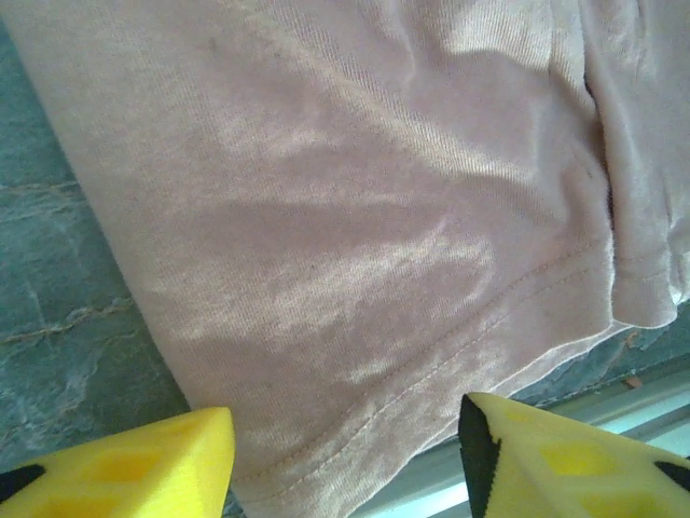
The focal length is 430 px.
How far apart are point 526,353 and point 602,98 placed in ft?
0.347

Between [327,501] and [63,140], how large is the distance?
11.4 centimetres

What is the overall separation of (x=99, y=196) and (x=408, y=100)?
0.087 meters

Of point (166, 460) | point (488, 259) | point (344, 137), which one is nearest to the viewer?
point (166, 460)

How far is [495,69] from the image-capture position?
142mm

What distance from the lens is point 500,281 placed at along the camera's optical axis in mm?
155

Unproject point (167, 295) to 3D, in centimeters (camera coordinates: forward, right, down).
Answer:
(10.2, -4.2, 0.8)

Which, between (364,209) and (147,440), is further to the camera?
(364,209)

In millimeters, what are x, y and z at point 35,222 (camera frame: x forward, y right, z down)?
(87, -63, -8)

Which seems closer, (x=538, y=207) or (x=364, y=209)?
(x=364, y=209)

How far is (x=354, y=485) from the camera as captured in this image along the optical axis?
126 millimetres

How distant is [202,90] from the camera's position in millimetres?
100

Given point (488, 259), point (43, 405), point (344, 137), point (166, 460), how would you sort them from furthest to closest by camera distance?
1. point (488, 259)
2. point (344, 137)
3. point (43, 405)
4. point (166, 460)

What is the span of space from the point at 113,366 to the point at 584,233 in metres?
0.171

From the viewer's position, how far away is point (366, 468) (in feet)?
0.420

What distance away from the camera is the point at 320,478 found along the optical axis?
119 millimetres

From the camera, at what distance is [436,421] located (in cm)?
14.2

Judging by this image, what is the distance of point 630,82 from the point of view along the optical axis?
174 mm

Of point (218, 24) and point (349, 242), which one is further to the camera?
point (349, 242)

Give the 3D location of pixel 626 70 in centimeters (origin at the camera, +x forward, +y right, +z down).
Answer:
(17.2, 11.8, -7.8)

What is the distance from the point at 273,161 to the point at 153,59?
0.037 meters

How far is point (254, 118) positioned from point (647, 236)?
0.563 feet

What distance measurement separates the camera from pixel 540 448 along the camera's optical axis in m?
0.071
